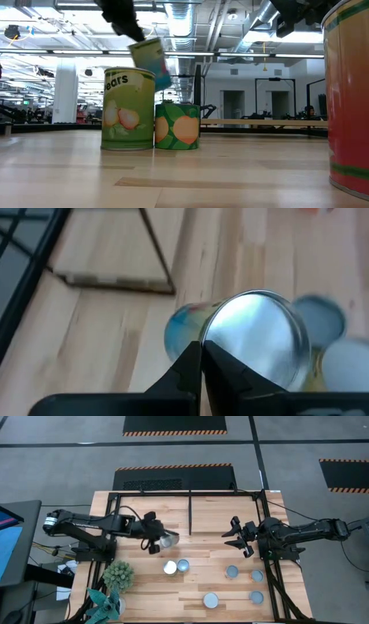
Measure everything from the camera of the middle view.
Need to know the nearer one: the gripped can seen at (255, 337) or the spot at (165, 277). gripped can seen at (255, 337)
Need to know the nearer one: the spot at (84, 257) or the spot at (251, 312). spot at (251, 312)
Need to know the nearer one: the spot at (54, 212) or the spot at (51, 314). spot at (51, 314)
